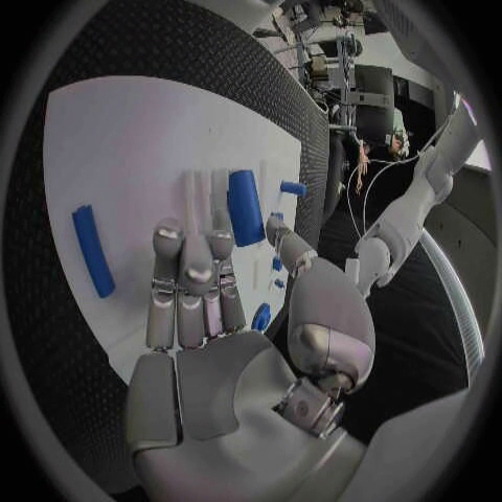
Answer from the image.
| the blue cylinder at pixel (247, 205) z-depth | 131 mm |
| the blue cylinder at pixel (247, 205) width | 29 mm |
